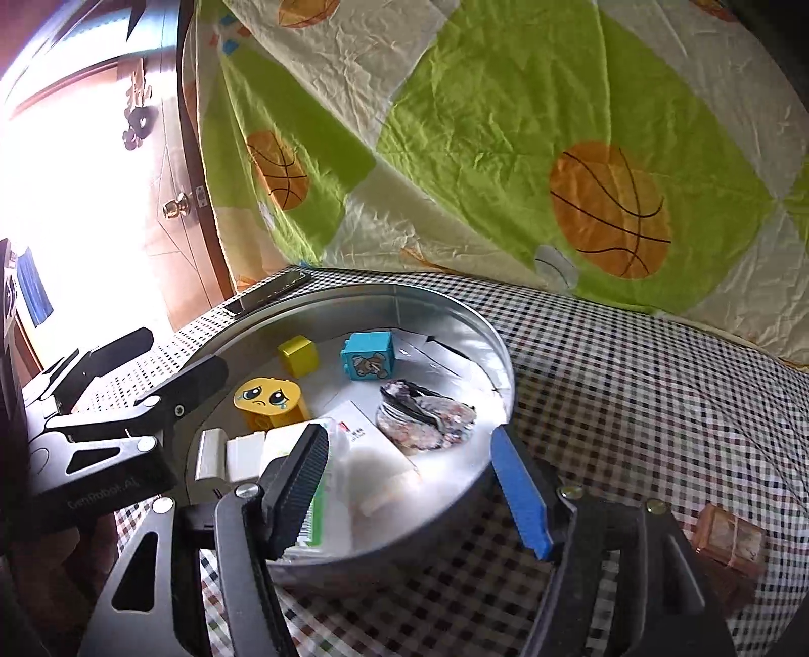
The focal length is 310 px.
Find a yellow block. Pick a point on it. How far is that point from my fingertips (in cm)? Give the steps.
Where the fingertips would meet: at (410, 433), depth: about 12.9 cm
Yellow block: at (299, 352), depth: about 27.6 cm
Ahead = object depth - fingertip depth = 27.6 - 12.9 = 14.7 cm
Right of the fingertips: about -10.2 cm
Down from the fingertips: about -3.2 cm
Distance = sqrt(ahead^2 + right^2 + down^2) = sqrt(14.7^2 + (-10.2)^2 + (-3.2)^2) = 18.2 cm
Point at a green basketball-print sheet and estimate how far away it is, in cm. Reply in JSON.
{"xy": [608, 151], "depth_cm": 22.8}
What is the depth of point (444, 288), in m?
0.428
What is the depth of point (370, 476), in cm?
16.9
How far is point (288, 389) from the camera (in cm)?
22.6
